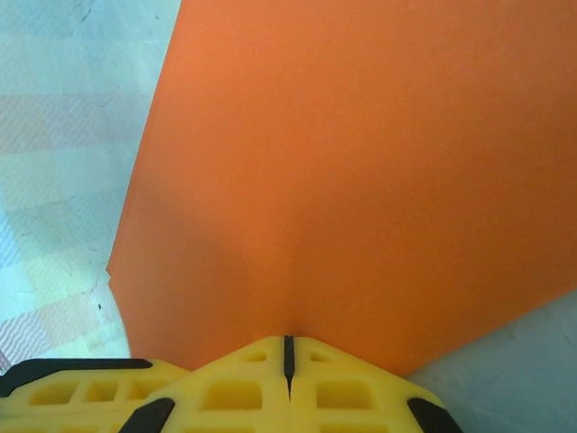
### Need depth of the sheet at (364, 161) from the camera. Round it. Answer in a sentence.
It's roughly 7 centimeters from the lens.

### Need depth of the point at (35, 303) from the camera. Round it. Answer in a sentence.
It's roughly 29 centimeters from the lens.

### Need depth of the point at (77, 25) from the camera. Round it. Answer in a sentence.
It's roughly 12 centimeters from the lens.

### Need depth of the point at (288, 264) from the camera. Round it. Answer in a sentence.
It's roughly 9 centimeters from the lens.

